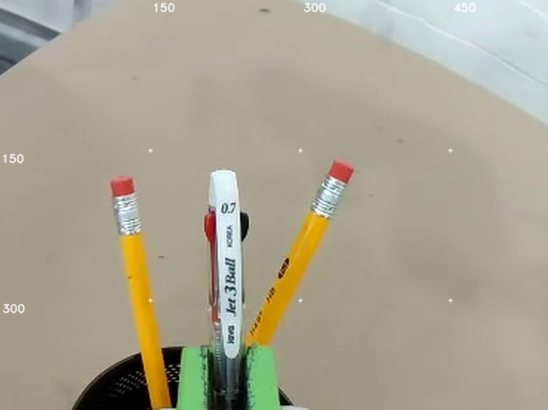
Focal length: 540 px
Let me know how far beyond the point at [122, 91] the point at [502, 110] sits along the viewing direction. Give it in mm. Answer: 190 millimeters.
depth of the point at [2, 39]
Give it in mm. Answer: 1963 millimeters.
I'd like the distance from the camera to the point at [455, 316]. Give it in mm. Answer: 361 millimeters.
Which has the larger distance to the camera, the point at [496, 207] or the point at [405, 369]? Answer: The point at [496, 207].
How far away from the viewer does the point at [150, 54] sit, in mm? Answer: 479 millimeters.
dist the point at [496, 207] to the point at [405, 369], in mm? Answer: 220 millimeters.
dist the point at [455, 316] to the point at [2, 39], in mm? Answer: 2172 millimeters.
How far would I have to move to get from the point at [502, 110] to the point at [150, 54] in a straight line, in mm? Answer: 421 millimeters.
